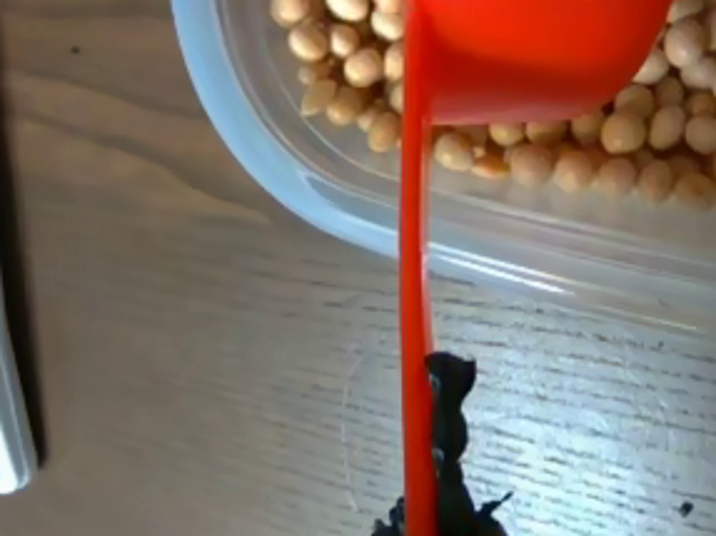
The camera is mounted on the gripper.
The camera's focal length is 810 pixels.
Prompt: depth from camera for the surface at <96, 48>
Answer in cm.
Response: 23.7

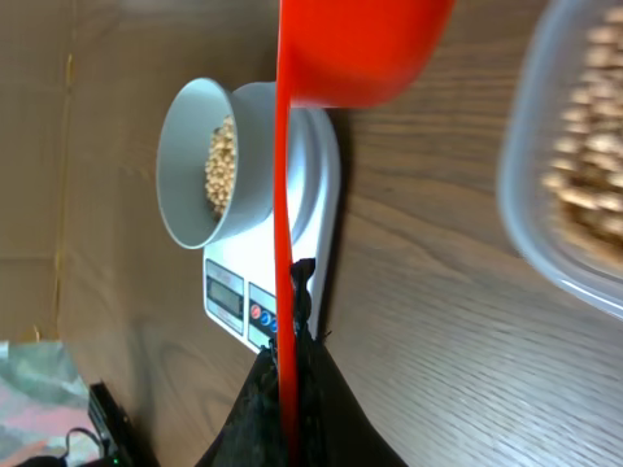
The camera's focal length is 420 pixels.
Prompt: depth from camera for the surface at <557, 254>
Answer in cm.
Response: 14.2

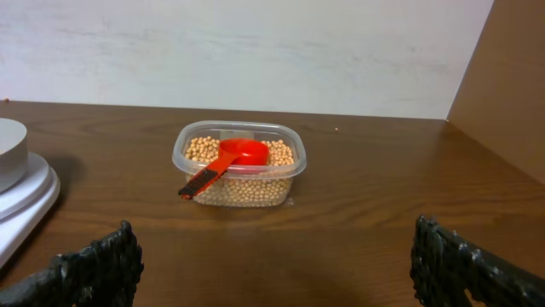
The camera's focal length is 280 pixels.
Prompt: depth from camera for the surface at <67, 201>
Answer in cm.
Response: 33.4

